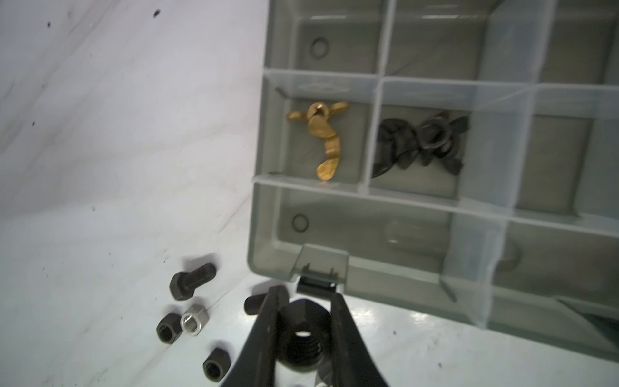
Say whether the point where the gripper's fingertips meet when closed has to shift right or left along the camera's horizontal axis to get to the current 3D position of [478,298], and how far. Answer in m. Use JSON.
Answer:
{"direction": "right", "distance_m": 0.103}

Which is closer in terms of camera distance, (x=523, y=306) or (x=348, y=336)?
(x=348, y=336)

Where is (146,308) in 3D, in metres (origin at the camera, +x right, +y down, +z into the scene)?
(-0.177, 0.128, 0.245)

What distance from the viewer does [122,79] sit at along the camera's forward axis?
0.226 metres

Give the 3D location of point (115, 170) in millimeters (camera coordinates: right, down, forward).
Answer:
(-206, -17, 238)

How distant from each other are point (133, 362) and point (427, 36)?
0.431m

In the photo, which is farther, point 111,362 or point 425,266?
point 111,362

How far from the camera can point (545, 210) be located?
158mm

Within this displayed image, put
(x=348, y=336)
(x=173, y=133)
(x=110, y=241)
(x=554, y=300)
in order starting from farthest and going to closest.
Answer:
(x=110, y=241), (x=173, y=133), (x=554, y=300), (x=348, y=336)

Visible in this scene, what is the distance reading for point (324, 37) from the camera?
0.179 meters

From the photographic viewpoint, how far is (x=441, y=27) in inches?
6.36

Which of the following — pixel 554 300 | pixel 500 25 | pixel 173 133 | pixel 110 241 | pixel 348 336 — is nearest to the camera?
pixel 348 336

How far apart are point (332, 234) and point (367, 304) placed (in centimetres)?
6.5

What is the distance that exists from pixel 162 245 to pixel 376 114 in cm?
24.1

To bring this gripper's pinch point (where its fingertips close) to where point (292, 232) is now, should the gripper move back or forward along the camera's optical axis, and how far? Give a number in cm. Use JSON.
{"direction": "forward", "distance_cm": 10.4}

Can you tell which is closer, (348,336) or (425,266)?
(348,336)

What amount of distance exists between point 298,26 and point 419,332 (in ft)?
0.860

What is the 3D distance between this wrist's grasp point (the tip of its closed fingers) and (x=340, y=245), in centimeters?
10.2

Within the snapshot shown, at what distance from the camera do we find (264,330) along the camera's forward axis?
0.065m

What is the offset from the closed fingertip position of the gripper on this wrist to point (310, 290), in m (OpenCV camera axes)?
(0.004, 0.014, 0.049)

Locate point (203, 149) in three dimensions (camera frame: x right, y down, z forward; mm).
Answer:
(-97, -34, 213)

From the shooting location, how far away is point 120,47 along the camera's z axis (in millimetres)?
224

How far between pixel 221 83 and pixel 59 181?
23.7 cm

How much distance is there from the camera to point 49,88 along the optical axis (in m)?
0.249

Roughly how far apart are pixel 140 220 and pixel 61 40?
20.7 centimetres

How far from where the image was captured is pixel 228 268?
218 millimetres

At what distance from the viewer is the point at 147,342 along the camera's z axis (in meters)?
0.248
